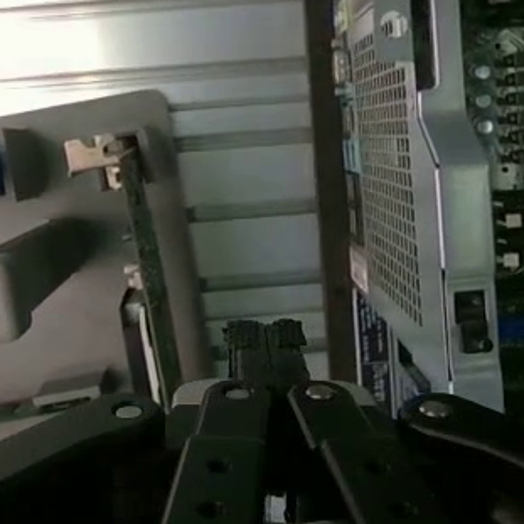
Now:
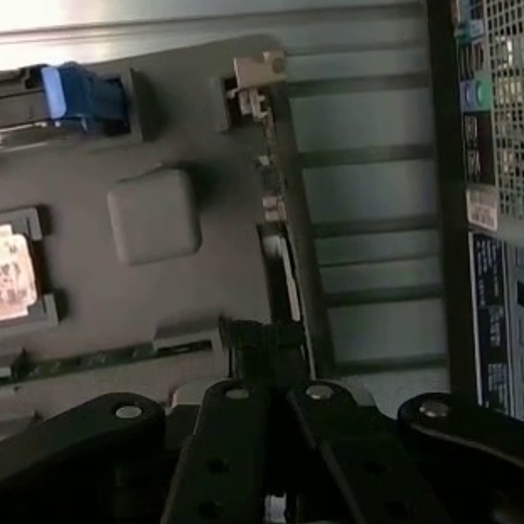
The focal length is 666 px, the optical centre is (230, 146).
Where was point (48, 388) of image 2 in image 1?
out of view
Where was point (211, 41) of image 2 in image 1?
[97, 97]
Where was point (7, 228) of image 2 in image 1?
out of view
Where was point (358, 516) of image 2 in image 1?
on the gripper
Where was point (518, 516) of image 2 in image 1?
on the gripper
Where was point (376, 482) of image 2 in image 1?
on the gripper
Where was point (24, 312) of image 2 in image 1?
out of view
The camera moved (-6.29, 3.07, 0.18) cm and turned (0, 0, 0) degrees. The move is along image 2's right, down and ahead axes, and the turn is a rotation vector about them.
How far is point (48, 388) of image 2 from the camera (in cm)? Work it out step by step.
In image 1: out of view, so can't triangulate
Estimated depth: about 36.4 cm
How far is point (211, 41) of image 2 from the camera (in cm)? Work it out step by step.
In image 1: (97, 97)
Lens distortion: small
With the camera's turn undone = (97, 97) rotated by (0, 0, 0) degrees = (97, 97)
Disparity in x = 97 - 211 = -114 px
Pixels from centre = 97 - 230 = -133 px
Depth = (focal length * move right - pixels from centre * move ahead) / disparity = (666 * (-6.29) - (-133) * 0.18) / (-114) = (-4189.14 - (-23.94)) / (-114) = -4165.2 / (-114) = 36.5 cm
